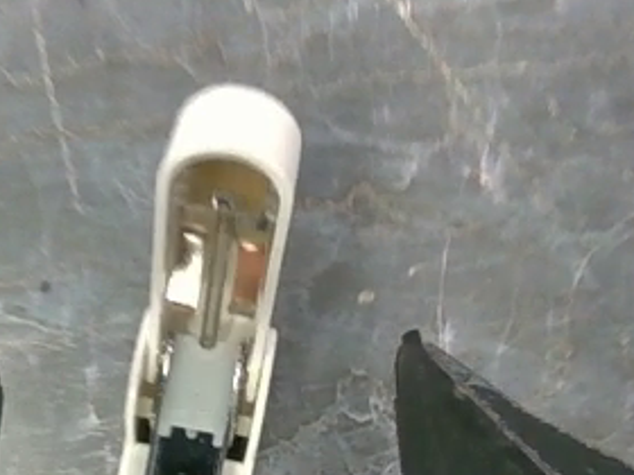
Can you tell how far point [327, 424] is from the camera, in metres? A rough figure will do. Number only.
=> 0.21
Can you tell how far point [379, 21] is from the camera, in metres? A rough figure will do. Number only.
=> 0.23
Can you tell how far point [578, 451] is from the camera, in metres? A rough figure will do. Number only.
=> 0.10
Can you tell how far point [98, 154] is from the camera, in metres? A rough figure will do. Number only.
=> 0.22
Can you tell how far point [472, 308] is from the camera, in metres? A rough figure will do. Number only.
=> 0.22
Can you tell how far point [293, 3] is from the camera, in metres? A rough figure will do. Number only.
=> 0.23
Distance between point [98, 154] and point [293, 3] please
Measure in metres. A rough figure will do. Number only.
=> 0.06
I'd like the distance from the camera to point [100, 367]. Measure in metres. A rough figure will do. Number only.
=> 0.21
